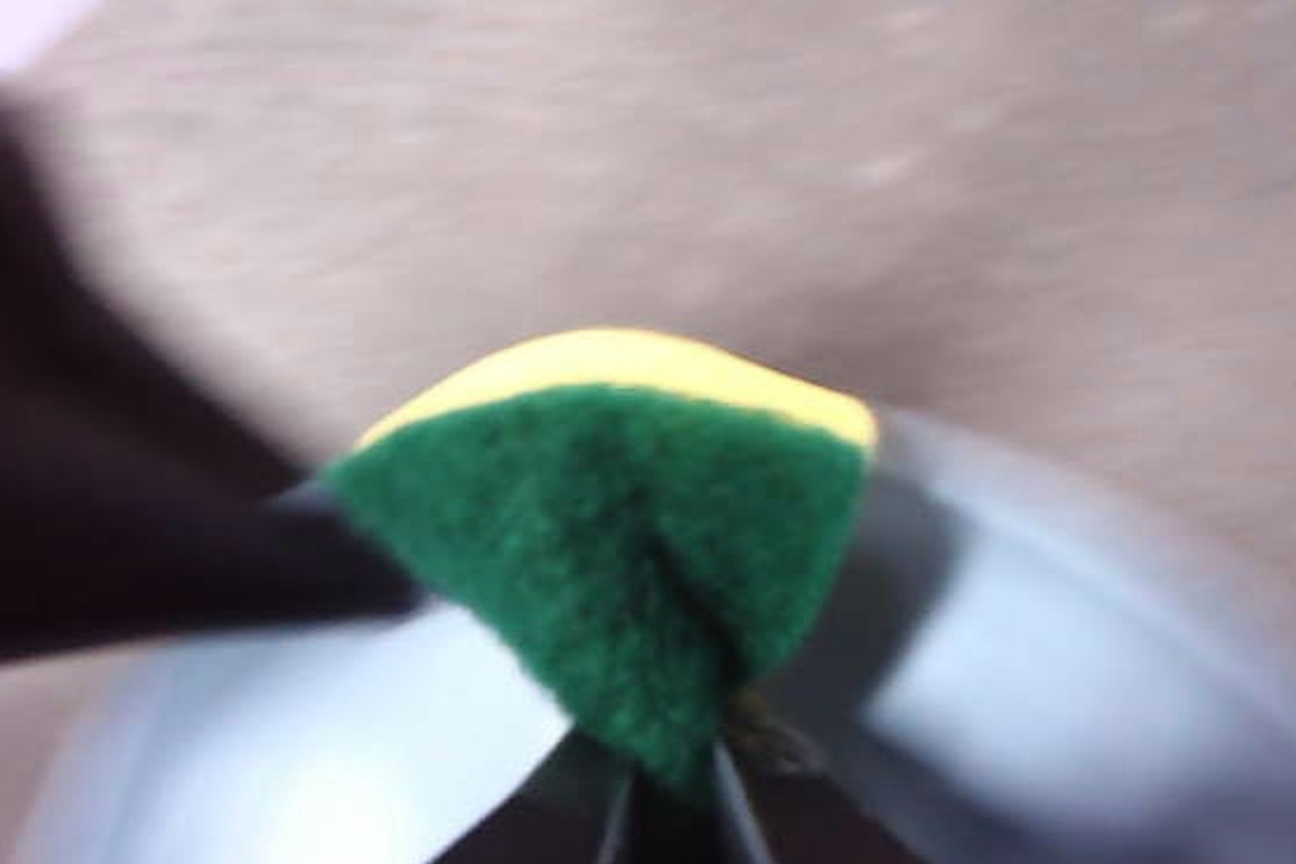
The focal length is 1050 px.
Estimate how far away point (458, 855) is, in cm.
8.6
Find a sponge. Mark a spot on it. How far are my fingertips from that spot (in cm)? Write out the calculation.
Where the fingertips would meet: at (671, 699), depth: about 13.4 cm
Sponge: at (615, 542), depth: about 10.3 cm
Forward = object depth - fingertip depth = 10.3 - 13.4 = -3.1 cm
Right of the fingertips: about -0.5 cm
Down from the fingertips: about -2.1 cm
Distance = sqrt(forward^2 + right^2 + down^2) = sqrt((-3.1)^2 + (-0.5)^2 + (-2.1)^2) = 3.8 cm
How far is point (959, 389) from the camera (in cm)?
34.3
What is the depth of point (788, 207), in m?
0.397
